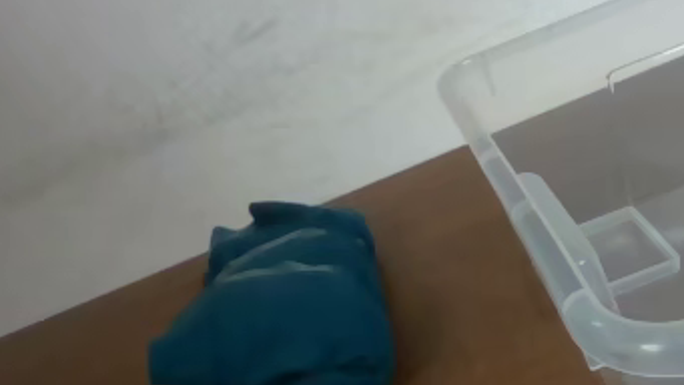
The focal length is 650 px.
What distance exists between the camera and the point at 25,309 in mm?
697

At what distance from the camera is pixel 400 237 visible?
0.527m

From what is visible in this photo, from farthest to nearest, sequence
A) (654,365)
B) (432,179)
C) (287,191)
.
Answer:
(287,191) → (432,179) → (654,365)

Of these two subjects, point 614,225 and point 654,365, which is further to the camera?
point 614,225

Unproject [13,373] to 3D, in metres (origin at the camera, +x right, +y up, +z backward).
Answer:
(-0.290, -0.163, -0.614)

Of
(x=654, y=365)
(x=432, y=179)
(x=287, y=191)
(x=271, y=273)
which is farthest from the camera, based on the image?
(x=287, y=191)

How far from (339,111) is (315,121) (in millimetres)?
24

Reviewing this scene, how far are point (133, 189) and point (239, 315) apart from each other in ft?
1.040

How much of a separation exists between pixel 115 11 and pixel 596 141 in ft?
1.366

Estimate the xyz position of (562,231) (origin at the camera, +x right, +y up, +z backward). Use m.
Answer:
(0.071, -0.012, -0.202)

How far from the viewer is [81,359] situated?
579mm

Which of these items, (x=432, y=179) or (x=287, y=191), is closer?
(x=432, y=179)

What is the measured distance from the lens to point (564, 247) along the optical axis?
18.7cm

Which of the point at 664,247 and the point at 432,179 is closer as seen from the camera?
the point at 664,247

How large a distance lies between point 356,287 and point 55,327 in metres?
0.404

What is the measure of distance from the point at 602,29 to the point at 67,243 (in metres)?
0.534

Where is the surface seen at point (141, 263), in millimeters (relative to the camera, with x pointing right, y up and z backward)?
(-197, -72, -679)

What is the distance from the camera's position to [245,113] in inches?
24.45

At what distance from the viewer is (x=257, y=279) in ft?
1.279

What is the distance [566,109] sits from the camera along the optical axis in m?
0.383

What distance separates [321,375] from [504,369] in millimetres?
102

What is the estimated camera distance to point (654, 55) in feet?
1.219

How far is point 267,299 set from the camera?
377mm
